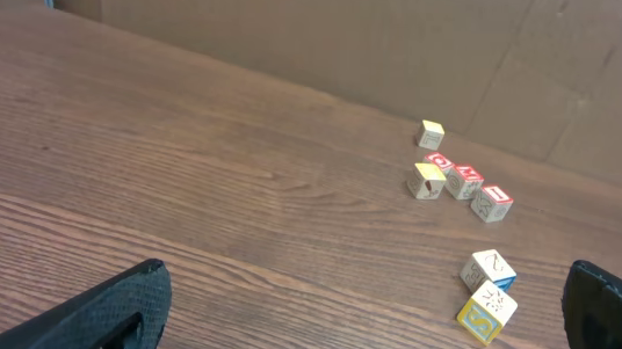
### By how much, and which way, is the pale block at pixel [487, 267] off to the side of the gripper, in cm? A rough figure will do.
Close to 11 centimetres to the right.

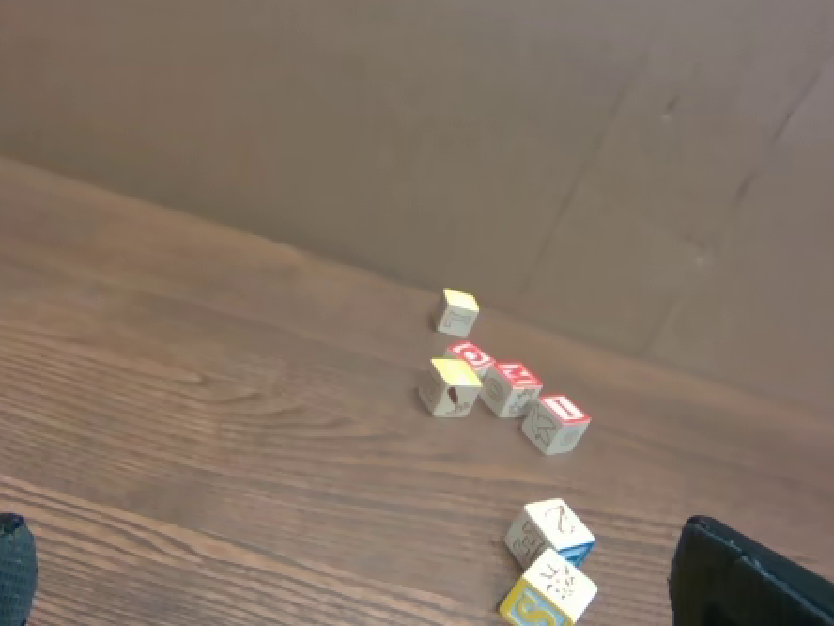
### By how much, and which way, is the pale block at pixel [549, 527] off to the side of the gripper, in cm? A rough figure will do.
Close to 11 centimetres to the right.

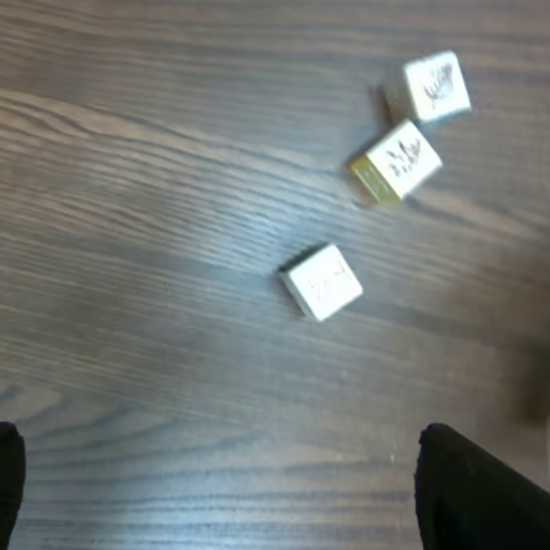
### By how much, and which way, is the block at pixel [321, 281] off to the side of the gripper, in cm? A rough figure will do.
Close to 6 centimetres to the right.

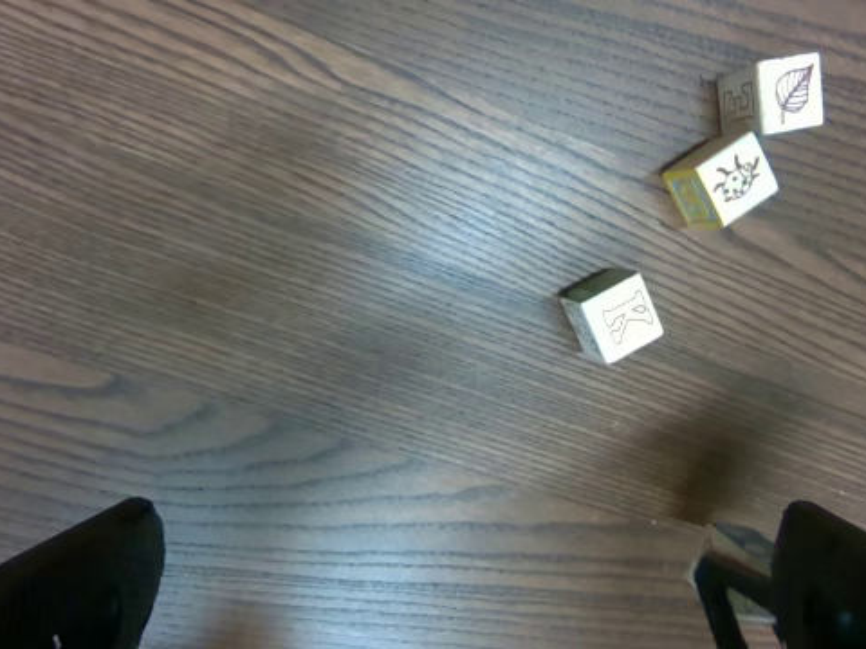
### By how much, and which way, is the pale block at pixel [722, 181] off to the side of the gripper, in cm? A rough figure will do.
Close to 11 centimetres to the right.

